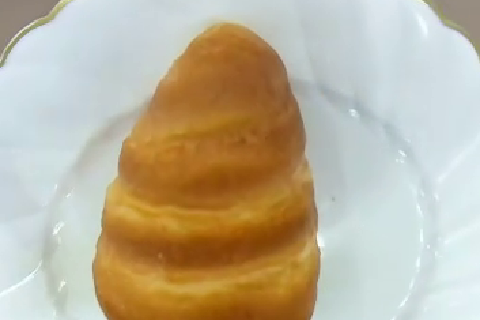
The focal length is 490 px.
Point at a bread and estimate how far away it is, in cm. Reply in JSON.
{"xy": [207, 221], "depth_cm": 12.4}
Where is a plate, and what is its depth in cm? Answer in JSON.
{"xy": [405, 161], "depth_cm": 14.9}
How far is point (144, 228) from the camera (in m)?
0.130
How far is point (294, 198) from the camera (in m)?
0.127
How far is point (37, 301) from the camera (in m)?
0.178
